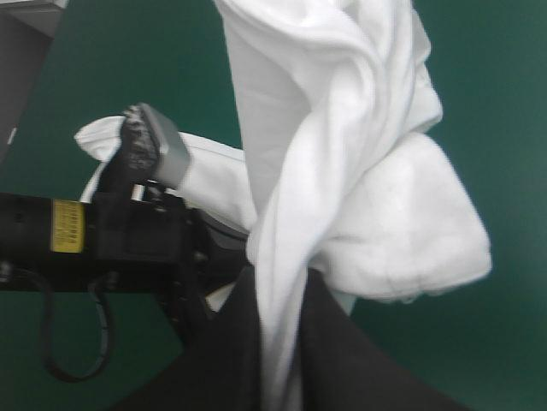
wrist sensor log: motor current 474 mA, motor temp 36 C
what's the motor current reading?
474 mA
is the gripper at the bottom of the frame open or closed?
Closed on the cloth
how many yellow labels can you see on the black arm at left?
There is one yellow label.
Find the depth of the table located at (479, 102).
~28.3 cm
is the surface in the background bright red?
No, it's dark green.
Give an estimate of the distance between point (441, 131) and the table located at (479, 102).
~2.9 cm
what is the distance from camera to point (217, 142) minus the distance to point (441, 131)
~12.6 cm
